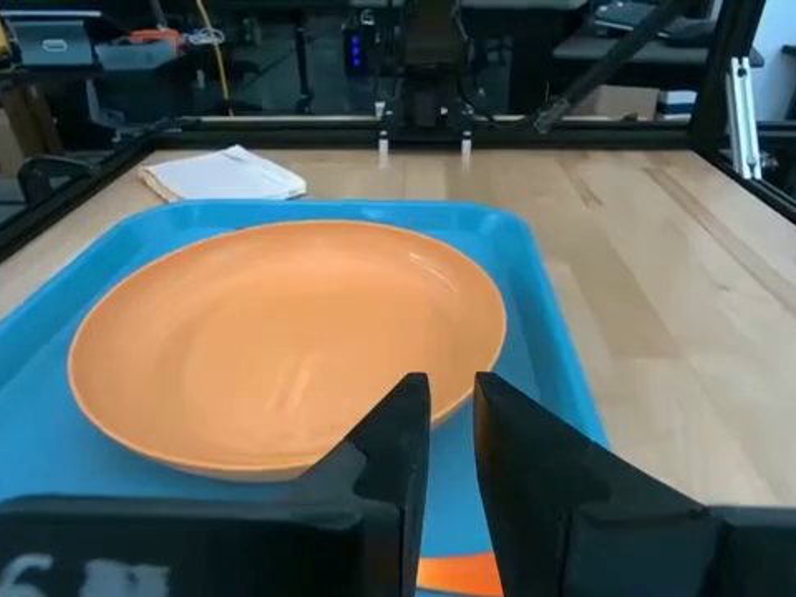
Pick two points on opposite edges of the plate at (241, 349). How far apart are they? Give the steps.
True size ≈ 24.5 cm
Edge pixels: (87, 417), (483, 272)
Apparent size = √((483 - 87)² + (417 - 272)²) = 422 px
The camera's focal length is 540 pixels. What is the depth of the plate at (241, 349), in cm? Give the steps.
Depth = focal length × true size / apparent size = 540 × 24.5 / 422 = 31.4 cm
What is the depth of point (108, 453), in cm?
27.6
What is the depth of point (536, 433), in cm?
7.6
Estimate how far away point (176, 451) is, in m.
0.262
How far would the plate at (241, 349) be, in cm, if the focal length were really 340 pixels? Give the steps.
Depth = focal length × true size / apparent size = 340 × 24.5 / 422 = 19.7 cm
